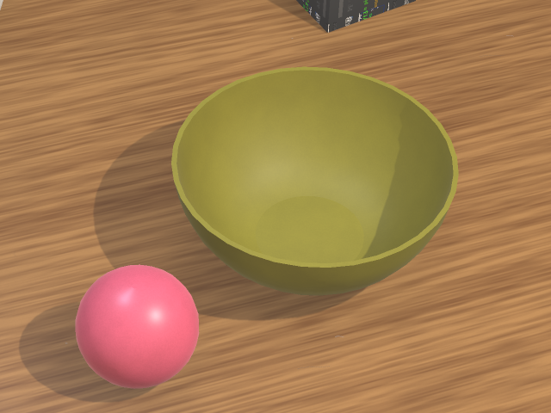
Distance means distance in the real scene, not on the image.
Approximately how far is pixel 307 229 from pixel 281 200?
2.9 centimetres

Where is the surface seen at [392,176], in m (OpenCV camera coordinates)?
(0.072, -0.018, 0.865)

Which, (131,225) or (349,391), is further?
(131,225)

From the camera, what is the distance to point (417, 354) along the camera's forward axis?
797 millimetres

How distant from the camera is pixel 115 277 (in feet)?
2.447

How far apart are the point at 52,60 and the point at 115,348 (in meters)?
0.299

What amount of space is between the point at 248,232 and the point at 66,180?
0.406ft

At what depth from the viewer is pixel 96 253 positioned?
0.843 m

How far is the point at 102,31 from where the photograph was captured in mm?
988

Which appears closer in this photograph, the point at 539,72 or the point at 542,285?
the point at 542,285

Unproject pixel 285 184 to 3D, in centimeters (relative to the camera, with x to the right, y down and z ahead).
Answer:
(0.6, -1.4, 87.9)

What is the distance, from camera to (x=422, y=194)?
2.762 ft

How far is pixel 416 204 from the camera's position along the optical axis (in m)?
0.844

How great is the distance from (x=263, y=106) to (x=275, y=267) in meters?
0.147

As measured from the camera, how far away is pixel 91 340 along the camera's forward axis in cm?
73.7

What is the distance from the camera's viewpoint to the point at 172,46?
0.979m

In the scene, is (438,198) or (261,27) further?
(261,27)
